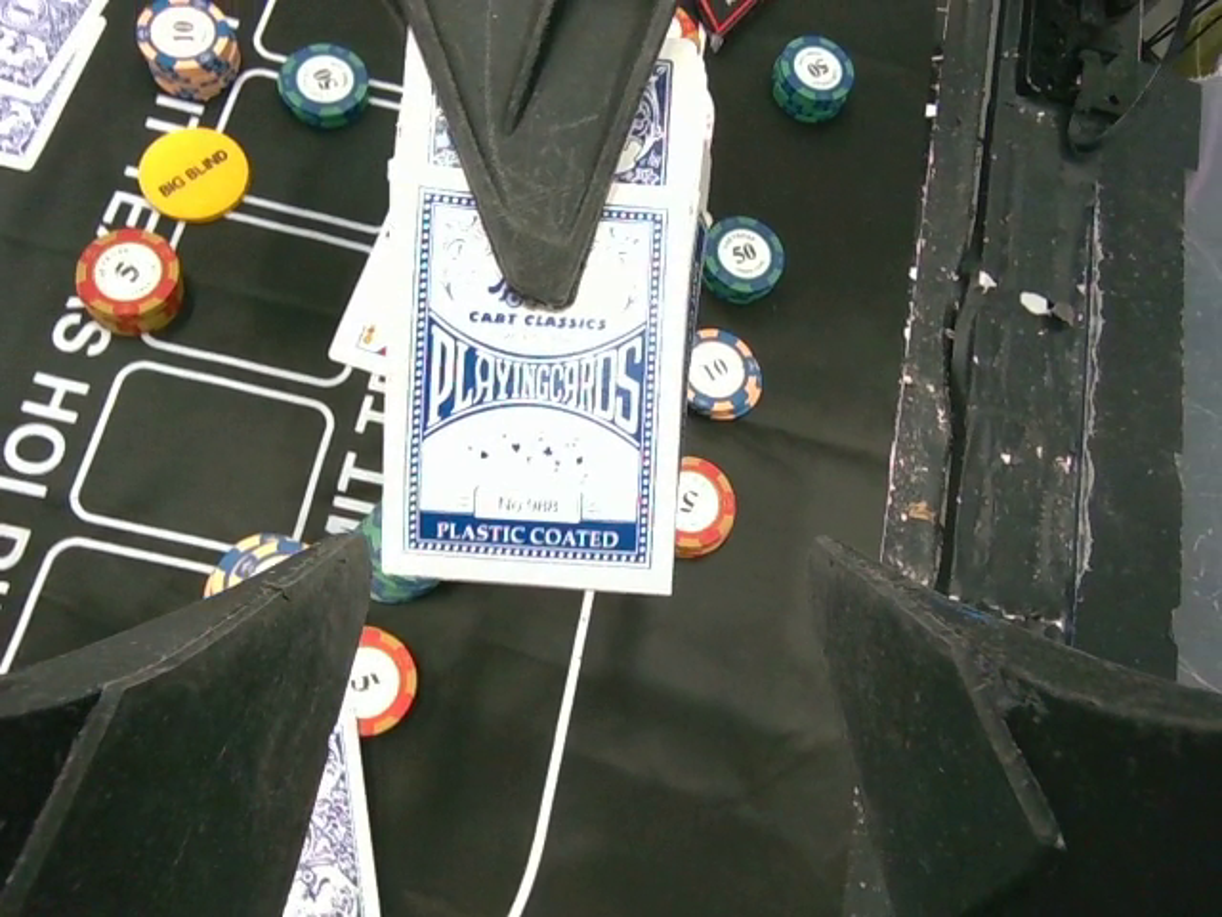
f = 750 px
<question>Width across the yellow disc at (x=195, y=176), please. (in millimeters) Leave out the unit.</question>
<answer>49</answer>
<question>Which is nearer to the camera, would you say: the yellow disc at (x=195, y=176) or the card box at (x=527, y=402)?</question>
<answer>card box</answer>
